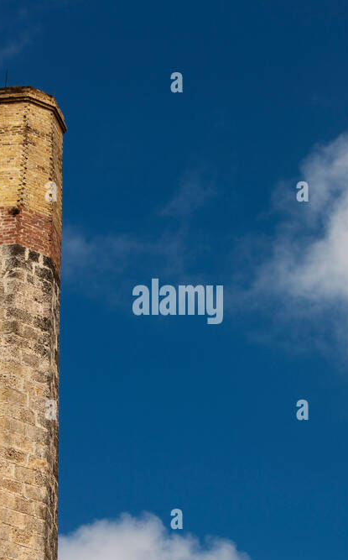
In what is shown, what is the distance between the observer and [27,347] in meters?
13.0

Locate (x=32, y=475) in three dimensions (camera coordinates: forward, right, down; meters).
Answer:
(11.95, -1.86, 2.57)

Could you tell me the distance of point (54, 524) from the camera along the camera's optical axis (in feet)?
39.5

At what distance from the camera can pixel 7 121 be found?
49.7ft

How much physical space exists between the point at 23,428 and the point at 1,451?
0.48 meters

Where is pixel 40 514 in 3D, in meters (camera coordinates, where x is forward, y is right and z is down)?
(11.77, -1.73, 3.03)

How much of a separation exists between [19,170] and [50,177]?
542 mm

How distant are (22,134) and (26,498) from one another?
20.0ft

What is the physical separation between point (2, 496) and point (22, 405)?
4.54 feet

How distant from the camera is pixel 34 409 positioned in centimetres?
1254

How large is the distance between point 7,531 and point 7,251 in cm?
434

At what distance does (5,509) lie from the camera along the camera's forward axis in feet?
37.5

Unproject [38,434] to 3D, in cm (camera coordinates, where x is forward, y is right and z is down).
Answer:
(1238, -184, 209)

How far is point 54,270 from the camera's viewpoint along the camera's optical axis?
46.7ft

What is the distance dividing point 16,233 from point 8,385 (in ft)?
8.60

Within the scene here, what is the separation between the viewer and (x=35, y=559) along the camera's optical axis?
11377 mm

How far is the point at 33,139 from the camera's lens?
15035 millimetres

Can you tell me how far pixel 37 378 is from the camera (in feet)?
42.1
